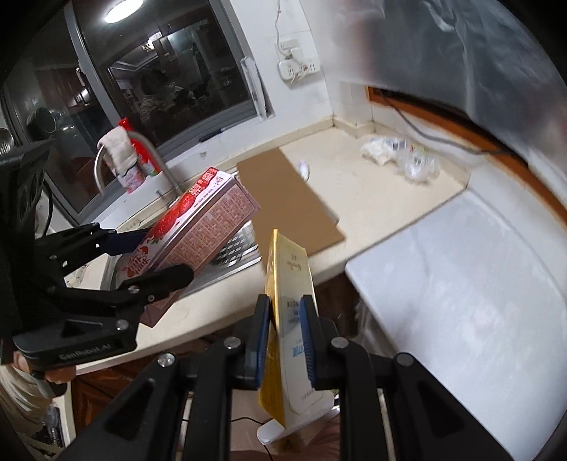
- farther from camera: the surface at <208, 142> than the surface at <157, 299>?
- Yes
- Is the surface at <427, 224> more than 0.8 m from where the picture was taken?
- No
- How far off is the surface at <280, 170> from whoever took this picture? I need it in m.
- 0.620 m
- Relative to the camera, is the surface at <450, 142> farther off than the surface at <169, 187>?
- No
- Let me know the depth of the surface at <327, 240>. I need it in m.
- 0.402 m
